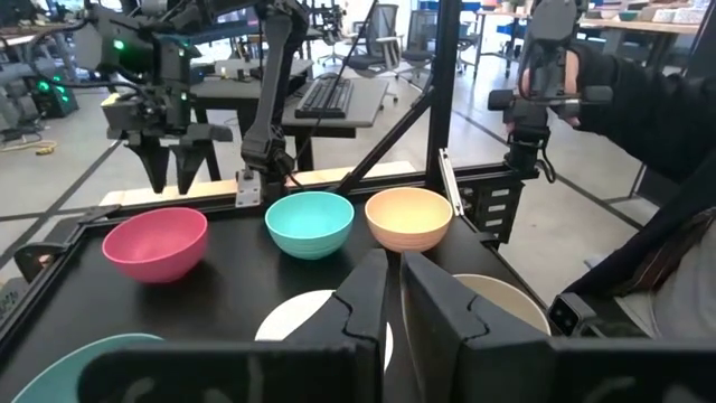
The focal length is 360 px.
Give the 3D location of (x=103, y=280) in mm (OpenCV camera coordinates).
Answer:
(-418, 122, 581)

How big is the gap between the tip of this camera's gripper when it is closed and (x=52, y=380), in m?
0.442

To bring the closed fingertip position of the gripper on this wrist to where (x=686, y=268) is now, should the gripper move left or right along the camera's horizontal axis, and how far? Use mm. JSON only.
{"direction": "right", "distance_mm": 429}

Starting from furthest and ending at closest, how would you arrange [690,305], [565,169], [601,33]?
1. [601,33]
2. [565,169]
3. [690,305]

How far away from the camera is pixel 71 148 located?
3.374 metres

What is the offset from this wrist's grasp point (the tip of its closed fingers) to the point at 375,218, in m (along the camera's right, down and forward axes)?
(0.016, 0.006, 0.545)

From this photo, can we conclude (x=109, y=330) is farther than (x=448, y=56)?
No

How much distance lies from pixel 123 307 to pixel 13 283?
745 mm

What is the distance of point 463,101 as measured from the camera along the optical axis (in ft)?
15.275

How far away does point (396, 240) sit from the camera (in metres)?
0.580

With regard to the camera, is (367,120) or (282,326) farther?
(367,120)

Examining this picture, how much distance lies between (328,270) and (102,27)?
0.436 m

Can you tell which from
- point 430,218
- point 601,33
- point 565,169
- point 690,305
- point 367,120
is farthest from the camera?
point 601,33

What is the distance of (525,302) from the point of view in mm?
440

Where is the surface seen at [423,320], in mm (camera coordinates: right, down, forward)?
(14, 26, 80)

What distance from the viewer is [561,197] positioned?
103.33 inches

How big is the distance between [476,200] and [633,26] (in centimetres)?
338.2

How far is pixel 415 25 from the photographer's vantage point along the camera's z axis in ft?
14.569

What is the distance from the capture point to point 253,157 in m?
0.709

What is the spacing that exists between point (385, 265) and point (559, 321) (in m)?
0.493

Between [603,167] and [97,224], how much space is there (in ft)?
11.584

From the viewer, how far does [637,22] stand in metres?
3.121

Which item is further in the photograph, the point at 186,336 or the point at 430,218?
the point at 430,218

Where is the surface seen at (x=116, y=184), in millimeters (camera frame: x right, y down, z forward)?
(-1858, -159, 2731)

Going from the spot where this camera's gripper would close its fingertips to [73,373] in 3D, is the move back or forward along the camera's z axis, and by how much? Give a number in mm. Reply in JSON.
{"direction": "forward", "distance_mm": 270}

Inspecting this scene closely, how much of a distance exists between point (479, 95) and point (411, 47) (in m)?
1.139

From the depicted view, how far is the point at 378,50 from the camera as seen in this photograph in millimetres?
3854
